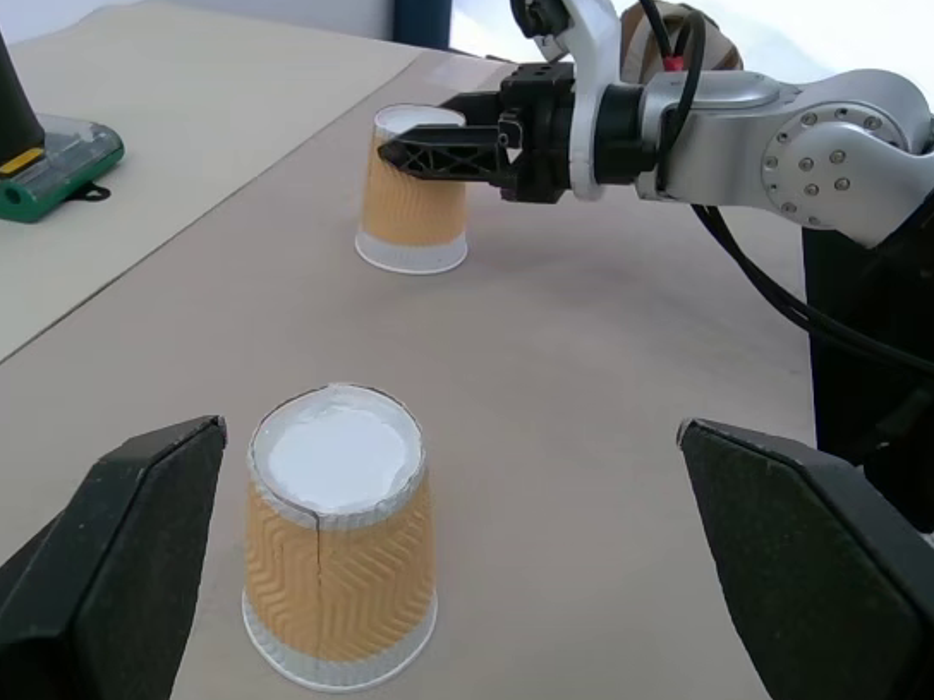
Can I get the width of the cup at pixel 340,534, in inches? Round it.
2 in.
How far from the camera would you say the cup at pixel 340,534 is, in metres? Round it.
0.18 m.
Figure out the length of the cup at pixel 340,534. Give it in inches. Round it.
4 in.
